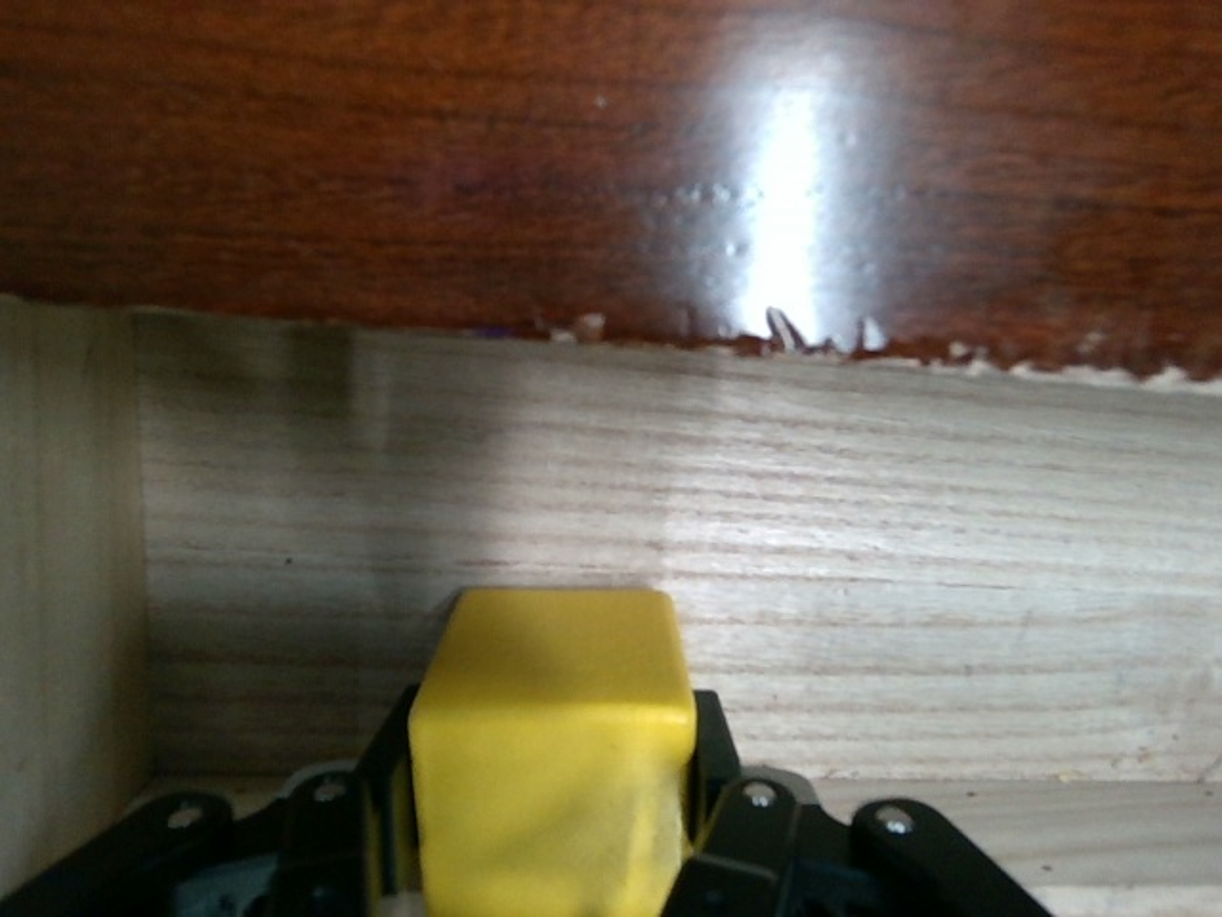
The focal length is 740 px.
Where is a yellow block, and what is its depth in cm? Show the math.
Pixel: (552, 755)
Opposite edges: (411, 752), (690, 752)
Size in pixels = 690 - 411 = 279 px
Actual size ~ 4.7 cm
Distance = focal length * actual size / size in pixels = 740 * 4.7 / 279 = 12.5 cm
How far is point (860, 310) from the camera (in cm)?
8.6
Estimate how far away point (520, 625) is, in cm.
15.5
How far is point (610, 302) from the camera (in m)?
0.084
